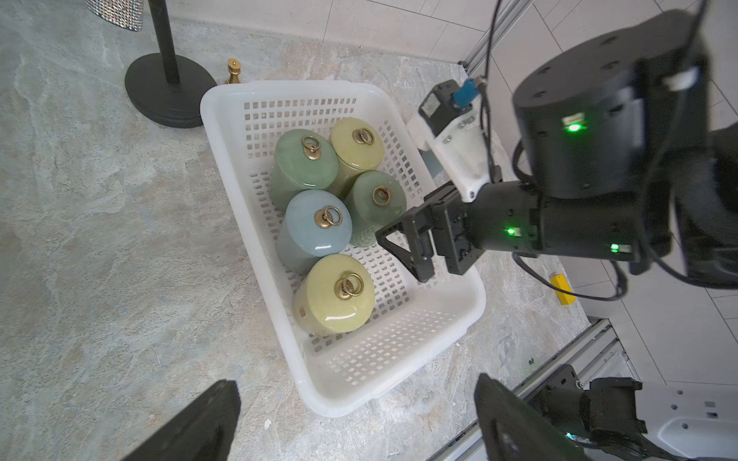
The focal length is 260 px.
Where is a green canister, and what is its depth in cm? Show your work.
Pixel: (306, 159)
Edge pixels: (271, 179), (331, 146)
Apparent span = sqrt((331 - 271)^2 + (179 - 146)^2) = 68 px
Actual span ≈ 8.7 cm
Distance = focal length * actual span / apparent span = 260 * 8.7 / 68 = 33.3 cm
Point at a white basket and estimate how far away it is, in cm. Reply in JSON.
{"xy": [344, 368], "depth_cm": 29.2}
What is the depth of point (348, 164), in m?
0.353
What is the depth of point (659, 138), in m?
0.128
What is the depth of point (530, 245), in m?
0.194
